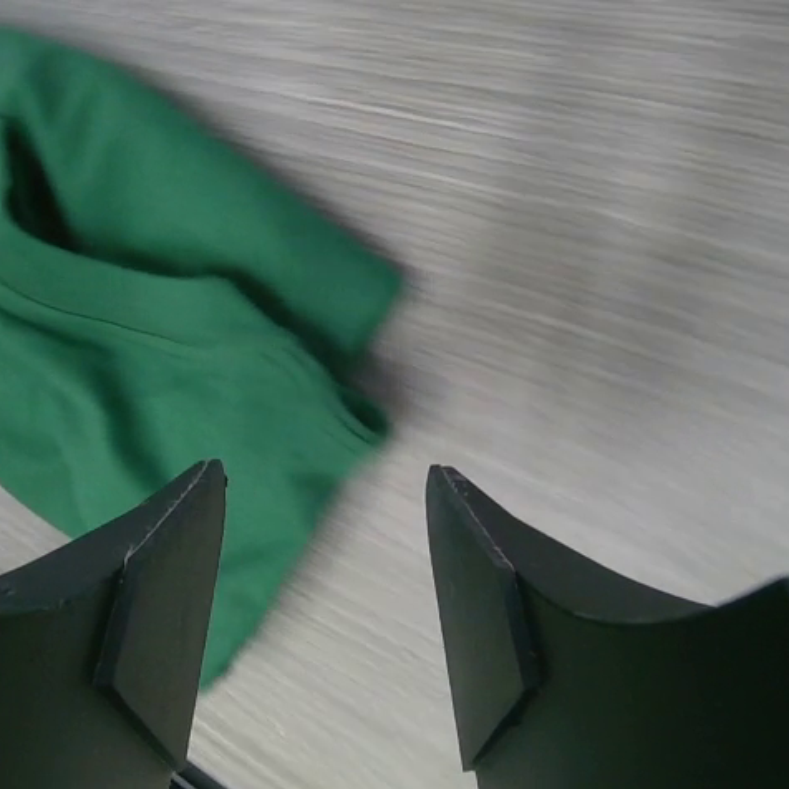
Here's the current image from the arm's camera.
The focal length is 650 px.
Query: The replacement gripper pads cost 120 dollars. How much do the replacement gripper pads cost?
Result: 120 dollars
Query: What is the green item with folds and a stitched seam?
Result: A piece of cloth, possibly a garment
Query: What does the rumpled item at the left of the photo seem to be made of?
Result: It seems to be made of soft fabric.
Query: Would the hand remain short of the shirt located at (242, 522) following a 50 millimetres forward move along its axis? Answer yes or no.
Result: no
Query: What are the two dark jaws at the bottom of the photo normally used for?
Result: They are normally used for gripping and picking up objects.
